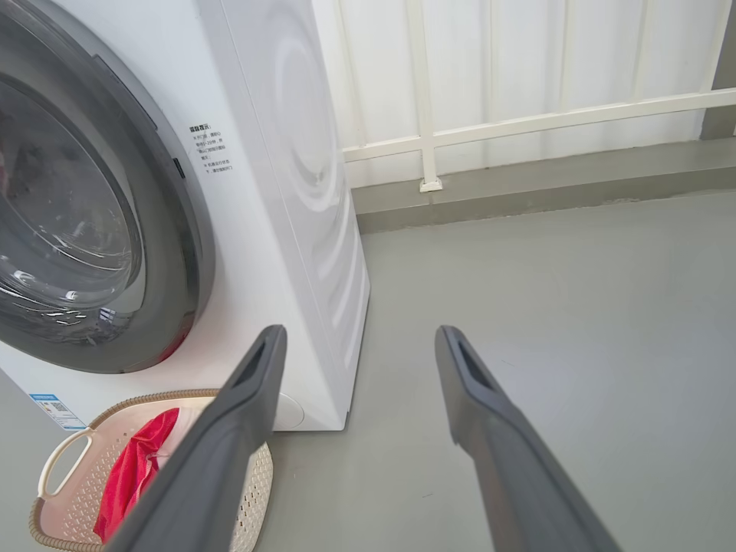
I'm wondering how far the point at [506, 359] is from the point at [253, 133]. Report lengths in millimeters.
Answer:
Approx. 601 millimeters.
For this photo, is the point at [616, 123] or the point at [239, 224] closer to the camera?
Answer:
The point at [239, 224].
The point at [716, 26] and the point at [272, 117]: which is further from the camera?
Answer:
The point at [716, 26].
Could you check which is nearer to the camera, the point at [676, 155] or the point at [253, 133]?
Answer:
The point at [253, 133].
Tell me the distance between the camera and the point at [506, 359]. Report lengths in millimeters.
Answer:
Approx. 737 millimeters.
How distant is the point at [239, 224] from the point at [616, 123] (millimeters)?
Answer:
Approx. 1406 millimeters.
